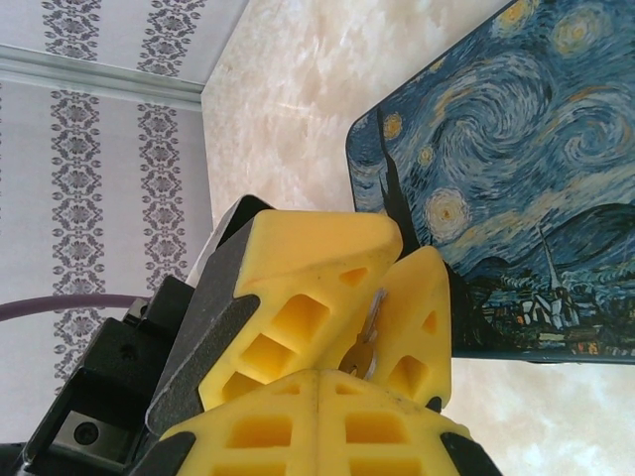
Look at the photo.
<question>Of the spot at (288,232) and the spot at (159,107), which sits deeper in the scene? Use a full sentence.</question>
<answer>Seen from the camera, of the spot at (288,232) and the spot at (159,107) the further one is the spot at (159,107).</answer>
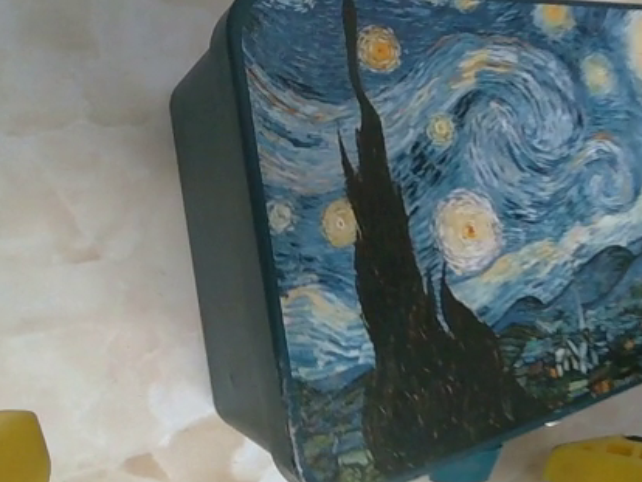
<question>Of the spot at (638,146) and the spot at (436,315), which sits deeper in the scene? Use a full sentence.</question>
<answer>Seen from the camera, of the spot at (638,146) and the spot at (436,315) the further one is the spot at (638,146).</answer>
